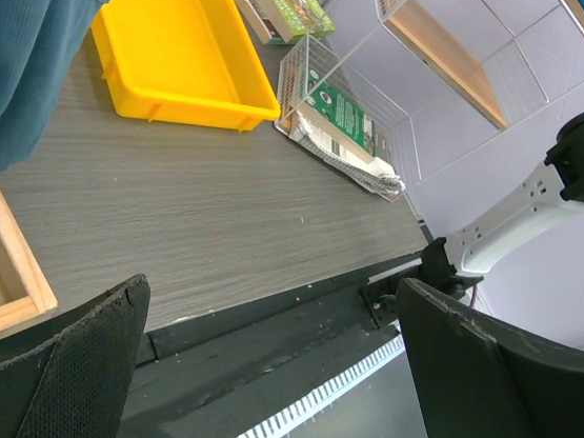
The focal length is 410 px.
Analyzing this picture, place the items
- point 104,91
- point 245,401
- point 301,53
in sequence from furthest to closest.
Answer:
point 301,53
point 104,91
point 245,401

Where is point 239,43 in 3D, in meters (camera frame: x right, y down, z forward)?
(-0.086, -0.284, 0.676)

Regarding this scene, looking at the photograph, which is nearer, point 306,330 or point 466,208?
point 306,330

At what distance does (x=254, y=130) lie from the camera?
673mm

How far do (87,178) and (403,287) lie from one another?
1.336 ft

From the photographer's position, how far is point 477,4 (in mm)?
814

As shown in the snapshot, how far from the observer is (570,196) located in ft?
1.437

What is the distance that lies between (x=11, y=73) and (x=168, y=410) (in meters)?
0.310

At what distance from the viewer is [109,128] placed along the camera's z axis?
19.46 inches

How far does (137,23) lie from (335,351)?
1.807 feet

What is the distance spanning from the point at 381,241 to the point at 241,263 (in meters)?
0.333

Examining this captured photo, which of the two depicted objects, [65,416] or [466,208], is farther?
[466,208]

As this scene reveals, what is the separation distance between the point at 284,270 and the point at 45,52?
39.5cm

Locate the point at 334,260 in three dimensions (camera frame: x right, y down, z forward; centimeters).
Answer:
(6.6, 6.6, 65.5)

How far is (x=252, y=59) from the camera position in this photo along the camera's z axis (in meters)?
0.659

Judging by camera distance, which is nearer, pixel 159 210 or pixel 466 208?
pixel 159 210

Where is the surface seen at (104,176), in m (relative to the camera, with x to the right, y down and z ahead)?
(-0.211, -0.048, 0.461)

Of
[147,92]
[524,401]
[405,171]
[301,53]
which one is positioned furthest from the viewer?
[405,171]

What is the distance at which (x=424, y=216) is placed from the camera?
39.11 inches

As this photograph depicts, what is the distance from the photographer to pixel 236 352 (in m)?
0.464

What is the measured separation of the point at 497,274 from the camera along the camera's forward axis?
2.948 ft

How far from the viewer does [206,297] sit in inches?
18.69

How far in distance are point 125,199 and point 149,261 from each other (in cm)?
7.8
